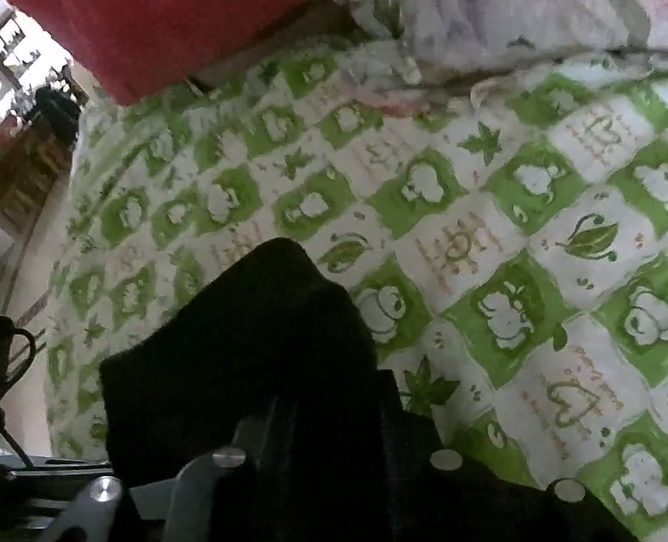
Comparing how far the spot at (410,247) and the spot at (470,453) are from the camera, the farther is the spot at (410,247).
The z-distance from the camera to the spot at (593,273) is 13.2 cm.
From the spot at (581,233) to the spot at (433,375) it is 8.1 cm.
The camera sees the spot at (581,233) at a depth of 14.1 cm.
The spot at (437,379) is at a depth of 14.4 cm.
